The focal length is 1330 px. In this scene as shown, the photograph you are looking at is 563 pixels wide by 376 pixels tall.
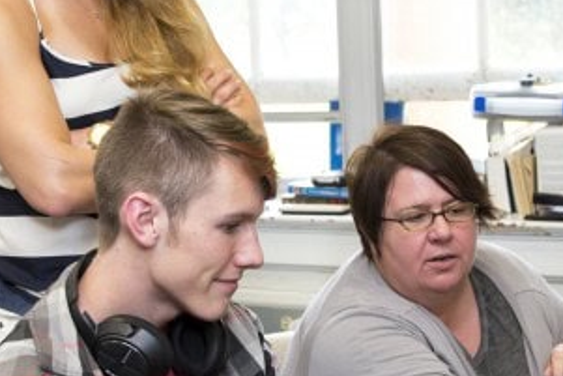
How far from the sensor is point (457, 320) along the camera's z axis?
224cm

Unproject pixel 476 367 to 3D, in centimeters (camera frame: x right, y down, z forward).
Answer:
(32, 30, 218)

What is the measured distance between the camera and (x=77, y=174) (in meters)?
2.13

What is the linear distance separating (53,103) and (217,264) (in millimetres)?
694

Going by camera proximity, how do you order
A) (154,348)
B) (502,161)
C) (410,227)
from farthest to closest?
(502,161) → (410,227) → (154,348)

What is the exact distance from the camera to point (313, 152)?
4255mm

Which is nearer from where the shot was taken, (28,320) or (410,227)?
(28,320)

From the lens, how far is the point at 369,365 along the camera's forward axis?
2022 mm

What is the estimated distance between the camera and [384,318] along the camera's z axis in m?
2.09

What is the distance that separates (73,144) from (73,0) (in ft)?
0.92

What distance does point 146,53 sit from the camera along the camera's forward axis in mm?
2313

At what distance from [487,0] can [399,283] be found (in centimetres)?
193

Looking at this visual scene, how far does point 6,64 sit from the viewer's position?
84.8 inches

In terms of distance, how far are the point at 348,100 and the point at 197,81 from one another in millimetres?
1808

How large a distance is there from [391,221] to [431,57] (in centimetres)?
194

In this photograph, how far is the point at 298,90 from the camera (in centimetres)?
420

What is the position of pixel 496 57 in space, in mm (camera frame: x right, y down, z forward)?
(634, -385, 3945)

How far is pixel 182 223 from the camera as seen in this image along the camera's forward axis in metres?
1.57

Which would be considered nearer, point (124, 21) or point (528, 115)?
point (124, 21)

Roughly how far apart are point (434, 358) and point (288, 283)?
1937 millimetres

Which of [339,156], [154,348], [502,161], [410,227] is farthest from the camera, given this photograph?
[339,156]

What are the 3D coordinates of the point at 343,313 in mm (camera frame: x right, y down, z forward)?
(98, 199, 2107)

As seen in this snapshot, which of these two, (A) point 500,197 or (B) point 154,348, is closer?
(B) point 154,348
